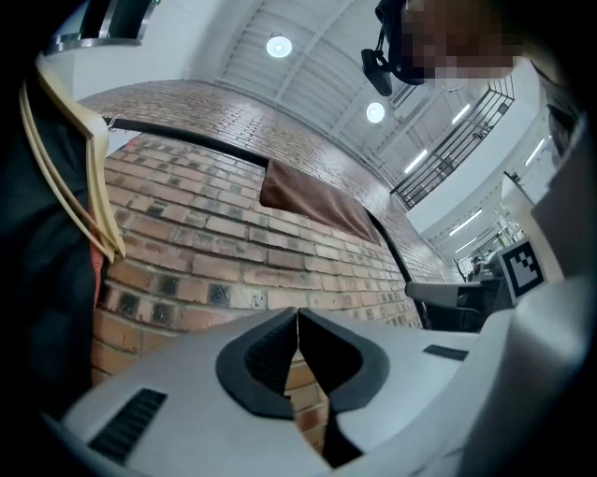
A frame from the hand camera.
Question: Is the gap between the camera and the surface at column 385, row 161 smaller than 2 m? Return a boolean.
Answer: False

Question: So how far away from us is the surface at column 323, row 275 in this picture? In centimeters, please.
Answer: Approximately 46.1 cm

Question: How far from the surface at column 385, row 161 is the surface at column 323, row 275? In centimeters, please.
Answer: Approximately 568.8 cm

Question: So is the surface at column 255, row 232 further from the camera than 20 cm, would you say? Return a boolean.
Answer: True

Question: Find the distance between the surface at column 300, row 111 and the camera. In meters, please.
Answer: Approximately 3.108 m

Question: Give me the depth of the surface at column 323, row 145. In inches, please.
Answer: Approximately 78.8 in

